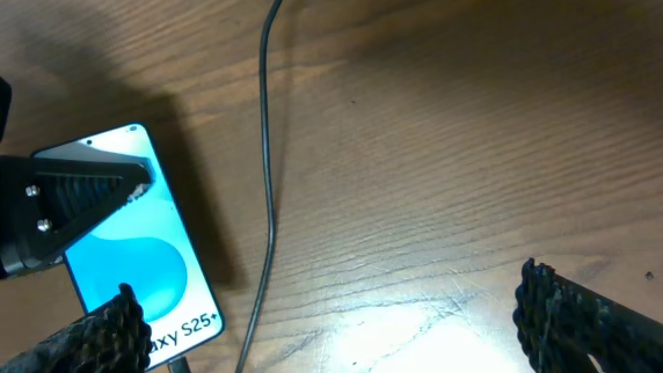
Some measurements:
Q1. How far into the scene is the spot at (378, 315), counting from the camera? Give it in metres.
A1. about 0.267 metres

Q2. How far into the scene is the spot at (539, 5), counting from the camera? Give it in metres.
A2. about 0.242 metres

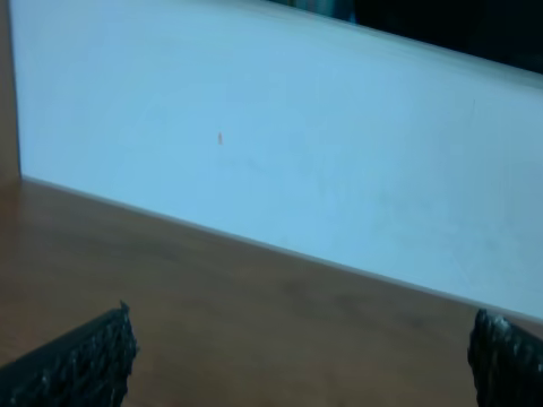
Q3. How far into the scene is the spot at (354, 165), counting from the camera? Give it in metres.
A3. about 0.579 metres

Q4. How far into the scene is the spot at (58, 84), counting from the camera? Give it in metres.
A4. about 0.644 metres

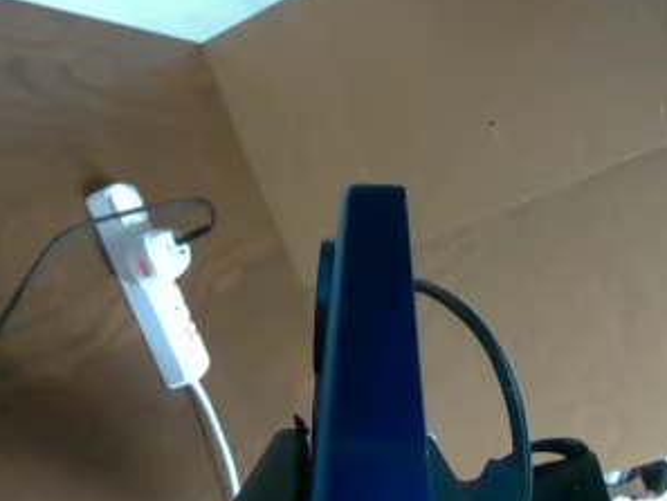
Q5. How far into the scene is the spot at (165, 66), counting from the camera? Give it in metres.
A5. about 0.978 metres

Q6. How far into the scene is the spot at (513, 322), counting from the camera? Give it in metres.
A6. about 1.049 metres

